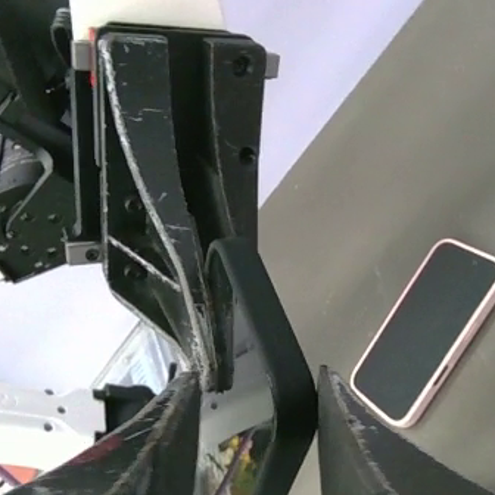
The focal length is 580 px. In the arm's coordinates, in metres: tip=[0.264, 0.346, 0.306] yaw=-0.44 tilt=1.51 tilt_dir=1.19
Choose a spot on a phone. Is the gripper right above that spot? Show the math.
Phone: at (455, 289)
Where the gripper would land: (259, 383)
Error right in the image ≈ -0.053 m, after correcting for the viewing angle (in raw pixels, the point is right of the landing spot)
Error up in the image ≈ 0.201 m
Image right, in the arm's axes = (cos(yaw), sin(yaw)) = (cos(-0.44), sin(-0.44)) = (0.905, -0.426)
Image up, in the arm's axes = (-sin(yaw), cos(yaw)) = (0.426, 0.905)
Move = error right × image right + error up × image up = -0.053 × (0.905, -0.426) + 0.201 × (0.426, 0.905) = (0.038, 0.204) m
Goal = tip + move = (0.264, 0.346) + (0.038, 0.204) = (0.302, 0.550) m
Distance to move = √(0.038² + 0.204²) = 0.208 m
Lined up (within 0.02 m)? 0.208 ≥ 0.02, so no
